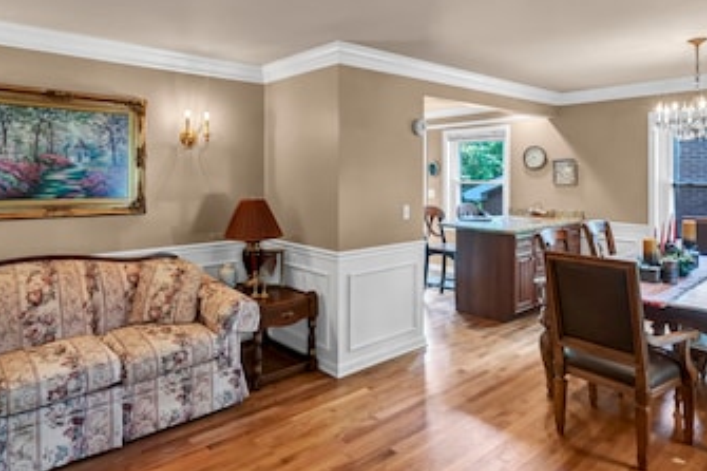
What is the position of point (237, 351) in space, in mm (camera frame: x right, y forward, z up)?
(-768, 3273, -720)

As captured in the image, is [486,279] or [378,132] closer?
[378,132]

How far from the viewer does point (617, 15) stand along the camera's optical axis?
124 inches

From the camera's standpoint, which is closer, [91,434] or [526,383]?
[91,434]

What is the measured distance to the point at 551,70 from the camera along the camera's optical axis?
4.74 m

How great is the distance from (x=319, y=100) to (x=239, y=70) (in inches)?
33.3

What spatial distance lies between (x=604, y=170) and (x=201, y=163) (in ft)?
14.6

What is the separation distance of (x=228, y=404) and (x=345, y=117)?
2.13 meters

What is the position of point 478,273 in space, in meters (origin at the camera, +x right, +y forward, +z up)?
(1.24, 5.39, -0.34)

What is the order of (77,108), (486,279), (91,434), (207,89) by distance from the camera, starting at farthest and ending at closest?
1. (486,279)
2. (207,89)
3. (77,108)
4. (91,434)

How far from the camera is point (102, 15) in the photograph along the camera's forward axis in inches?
111

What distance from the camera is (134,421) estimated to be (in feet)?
9.36

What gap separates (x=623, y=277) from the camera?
2.65 m

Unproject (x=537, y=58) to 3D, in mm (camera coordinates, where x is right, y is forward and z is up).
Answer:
(1500, 4225, 1507)

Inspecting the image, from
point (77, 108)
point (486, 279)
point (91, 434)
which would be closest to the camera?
point (91, 434)

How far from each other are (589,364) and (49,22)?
380 cm

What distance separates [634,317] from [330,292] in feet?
6.48

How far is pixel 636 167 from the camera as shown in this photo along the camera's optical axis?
564 centimetres

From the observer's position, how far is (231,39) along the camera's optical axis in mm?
3377

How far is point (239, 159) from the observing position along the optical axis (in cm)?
424

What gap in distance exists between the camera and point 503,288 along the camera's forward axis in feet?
17.2

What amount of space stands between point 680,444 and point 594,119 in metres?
3.86
